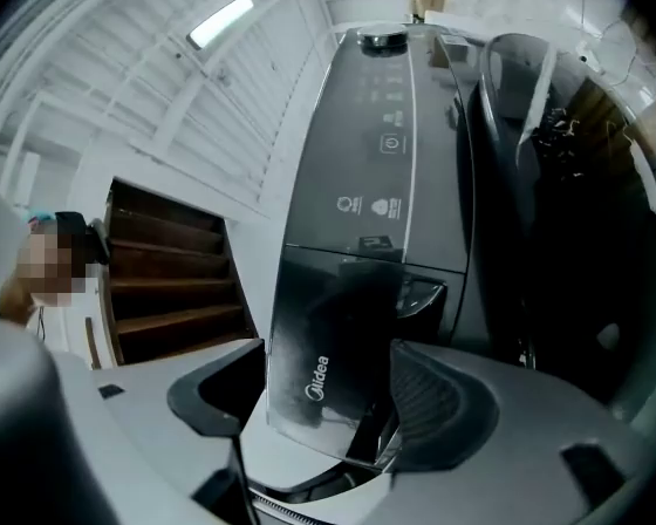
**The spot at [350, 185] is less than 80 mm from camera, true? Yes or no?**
No

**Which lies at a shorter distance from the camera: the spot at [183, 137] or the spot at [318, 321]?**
The spot at [318, 321]

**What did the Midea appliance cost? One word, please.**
Unknown

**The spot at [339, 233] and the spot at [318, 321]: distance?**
60 mm

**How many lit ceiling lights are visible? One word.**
One

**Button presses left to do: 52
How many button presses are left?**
There are 52 button presses left.

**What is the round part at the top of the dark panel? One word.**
Knob

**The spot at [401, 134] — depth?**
109 mm

